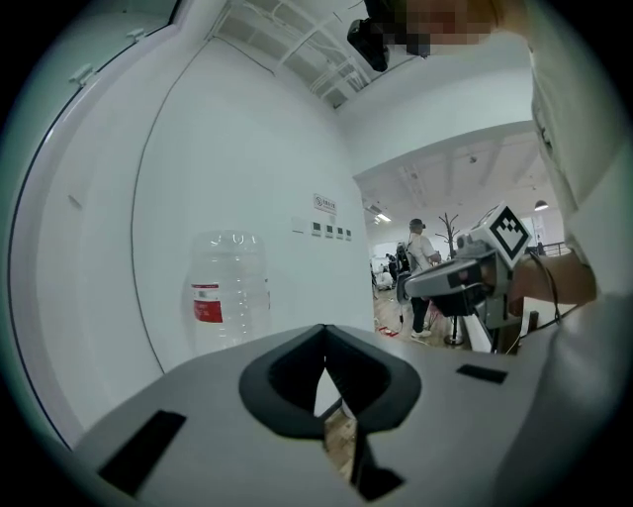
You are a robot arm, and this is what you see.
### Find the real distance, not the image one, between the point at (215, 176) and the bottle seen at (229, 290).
0.53m

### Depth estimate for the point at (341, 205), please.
1.29m

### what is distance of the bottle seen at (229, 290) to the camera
0.35m

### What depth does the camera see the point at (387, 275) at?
5.83m

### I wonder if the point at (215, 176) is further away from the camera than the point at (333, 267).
no

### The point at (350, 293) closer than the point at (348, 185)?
yes

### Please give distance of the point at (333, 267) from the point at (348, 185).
0.91m

